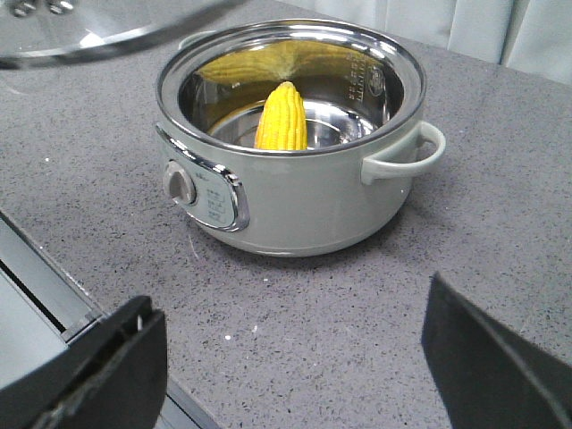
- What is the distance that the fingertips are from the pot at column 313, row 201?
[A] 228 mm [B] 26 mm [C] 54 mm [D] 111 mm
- A
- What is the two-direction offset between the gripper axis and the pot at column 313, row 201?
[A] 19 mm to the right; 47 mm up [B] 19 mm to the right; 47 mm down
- B
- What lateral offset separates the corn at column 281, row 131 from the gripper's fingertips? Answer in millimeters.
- 7 mm to the left.
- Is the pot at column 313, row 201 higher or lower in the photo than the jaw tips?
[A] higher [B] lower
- A
